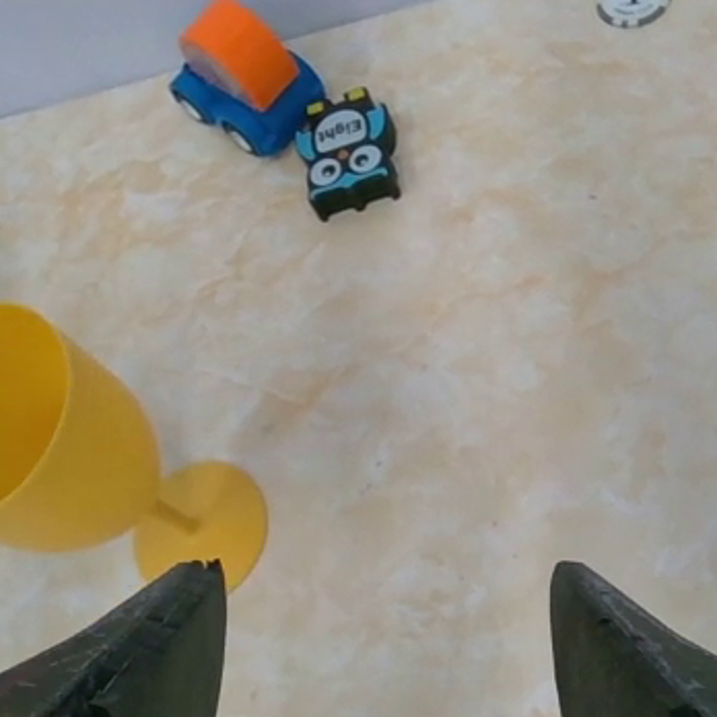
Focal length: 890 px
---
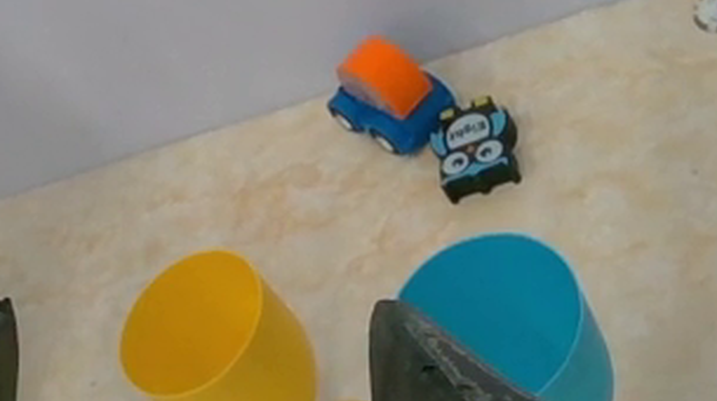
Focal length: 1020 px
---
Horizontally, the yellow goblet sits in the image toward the left.
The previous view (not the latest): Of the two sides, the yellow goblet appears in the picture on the left.
